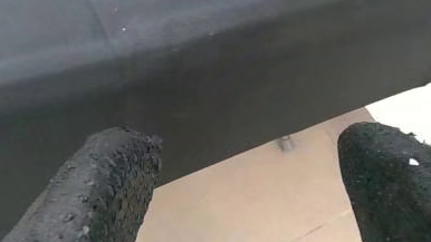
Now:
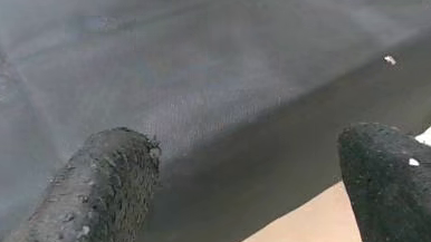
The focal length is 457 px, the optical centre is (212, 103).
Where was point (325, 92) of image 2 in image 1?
[344, 10]
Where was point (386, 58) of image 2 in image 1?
out of view
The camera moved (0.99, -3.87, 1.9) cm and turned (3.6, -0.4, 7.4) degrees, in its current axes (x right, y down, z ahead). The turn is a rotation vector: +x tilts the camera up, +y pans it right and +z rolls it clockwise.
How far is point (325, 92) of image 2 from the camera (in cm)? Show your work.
In image 1: (344, 10)
Lens distortion: small
With the camera's turn undone = (344, 10) rotated by (-3.6, 0.4, -7.4) degrees = (335, 23)
Disparity in y = 23 - 92 = -69 px
Pixels from centre = 23 - 103 = -80 px
Depth = (focal length * move down - pixels from centre * move ahead) / disparity = (457 * (-3.87) - (-80) * 1.9) / (-69) = (-1768.59 - (-152)) / (-69) = -1616.59 / (-69) = 23.4 cm
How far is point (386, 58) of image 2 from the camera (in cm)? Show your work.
In image 1: out of view, so can't triangulate
Depth by eye ~ 25.4 cm
